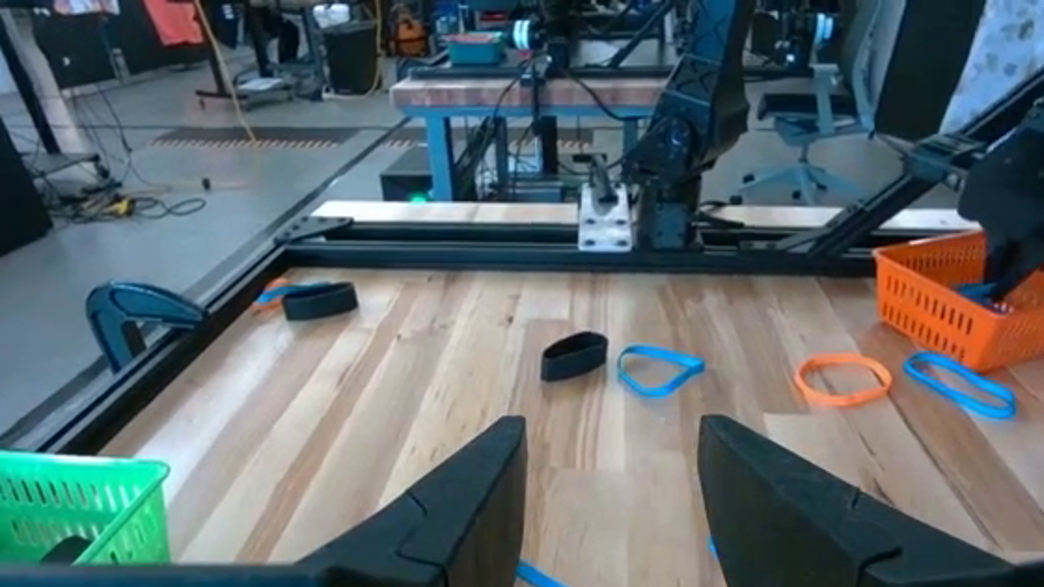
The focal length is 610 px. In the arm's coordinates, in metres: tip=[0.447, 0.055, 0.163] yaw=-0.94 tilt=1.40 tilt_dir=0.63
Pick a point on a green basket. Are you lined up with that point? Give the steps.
Green basket: at (41, 500)
Where the gripper would land if it went straight down: below the picture
Offset right in the picture ≈ -0.263 m
Offset up in the picture ≈ 0.124 m
Picture right, in the arm's axes = (cos(yaw), sin(yaw)) = (cos(-0.94), sin(-0.94)) = (0.590, -0.808)
Picture up, in the arm's axes = (-sin(yaw), cos(yaw)) = (0.808, 0.590)
Move = offset right × picture right + offset up × picture up = -0.263 × (0.590, -0.808) + 0.124 × (0.808, 0.590) = (-0.055, 0.286) m
Target = tip + move = (0.447, 0.055) + (-0.055, 0.286) = (0.392, 0.341) m
Distance to move = √((-0.055)² + 0.286²) = 0.291 m
Lined up (within 0.02 m)? 0.291 ≥ 0.02, so no
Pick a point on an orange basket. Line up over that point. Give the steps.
Orange basket: at (947, 328)
Where the gripper would land if it went straight down: below the picture
Offset right in the picture ≈ 0.253 m
Offset up in the picture ≈ 0.282 m
Picture right, in the arm's axes = (cos(yaw), sin(yaw)) = (cos(-0.94), sin(-0.94)) = (0.590, -0.808)
Picture up, in the arm's axes = (-sin(yaw), cos(yaw)) = (0.808, 0.590)
Move = offset right × picture right + offset up × picture up = 0.253 × (0.590, -0.808) + 0.282 × (0.808, 0.590) = (0.377, -0.038) m
Target = tip + move = (0.447, 0.055) + (0.377, -0.038) = (0.824, 0.017) m
Distance to move = √(0.377² + (-0.038)²) = 0.379 m
Lined up to begin with (within 0.02 m)? 0.379 ≥ 0.02, so no
